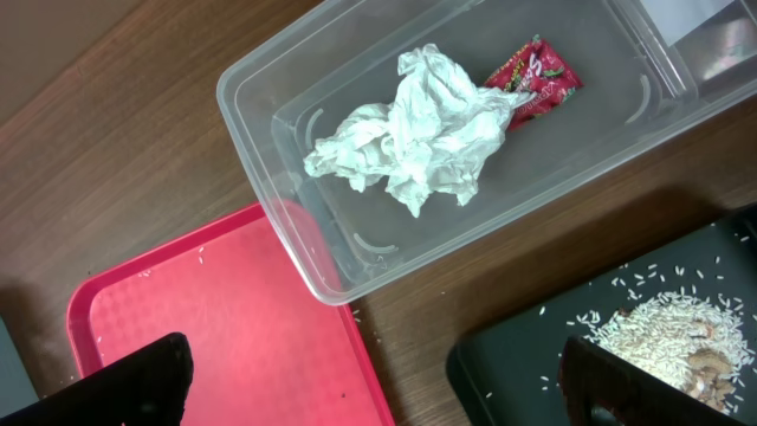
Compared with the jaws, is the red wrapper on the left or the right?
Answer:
right
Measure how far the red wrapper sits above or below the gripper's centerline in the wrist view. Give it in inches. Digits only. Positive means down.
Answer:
-1.8
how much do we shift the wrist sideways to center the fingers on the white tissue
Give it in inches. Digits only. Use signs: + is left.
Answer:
-1.4
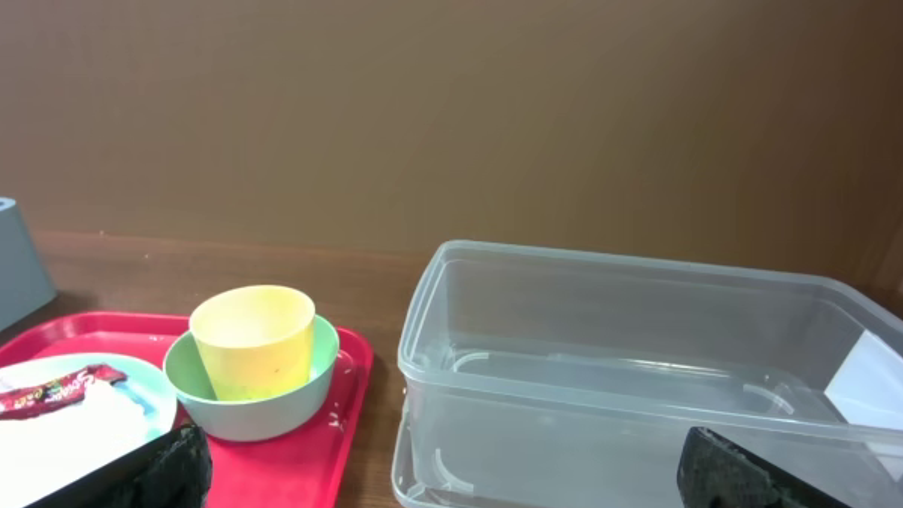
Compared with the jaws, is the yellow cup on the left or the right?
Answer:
left
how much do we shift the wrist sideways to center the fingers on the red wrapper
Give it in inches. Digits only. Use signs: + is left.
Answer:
10.9
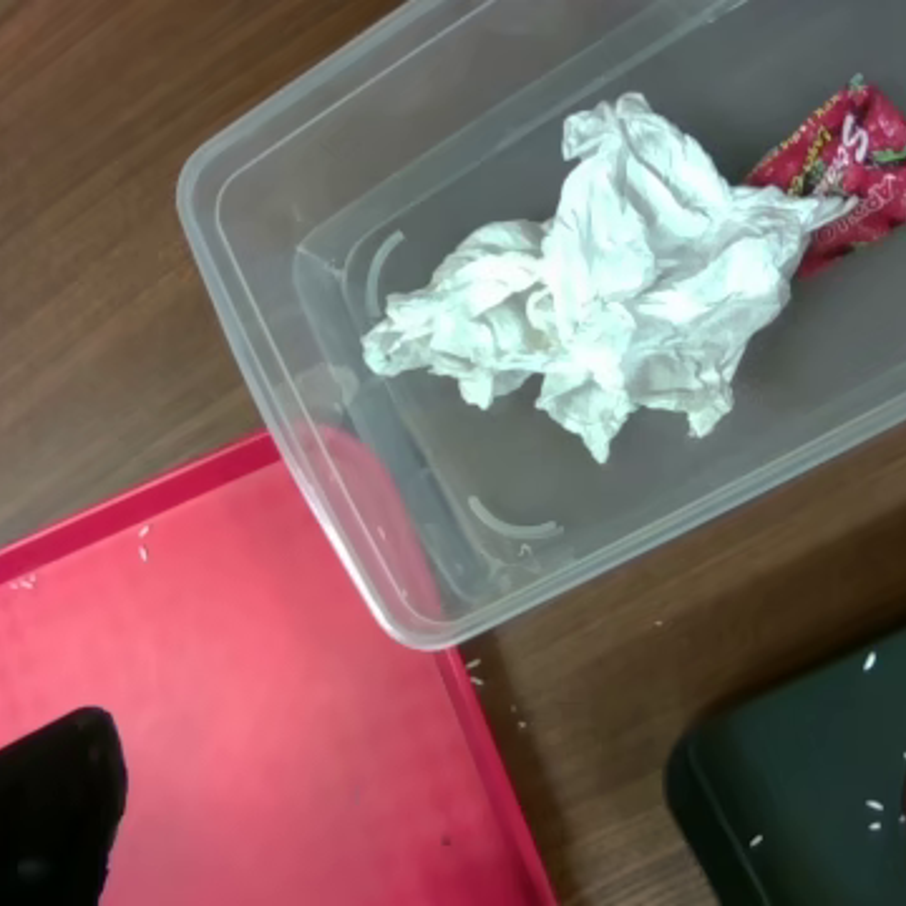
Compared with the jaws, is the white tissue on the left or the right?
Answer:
right
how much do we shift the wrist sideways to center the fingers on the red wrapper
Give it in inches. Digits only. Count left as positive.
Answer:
-5.1
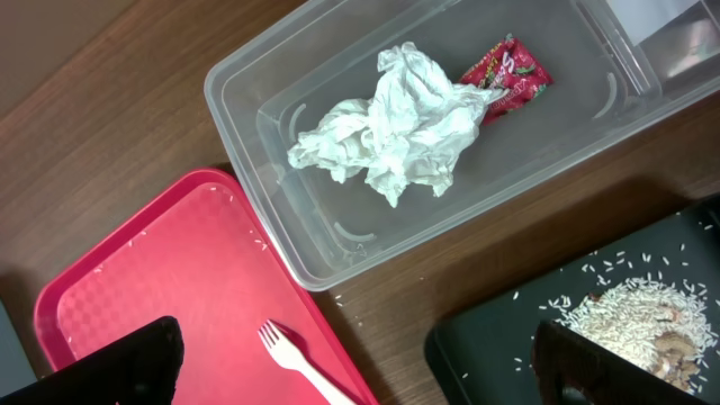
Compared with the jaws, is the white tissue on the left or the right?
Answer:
right
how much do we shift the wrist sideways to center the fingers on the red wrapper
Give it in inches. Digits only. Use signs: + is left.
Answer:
-5.0
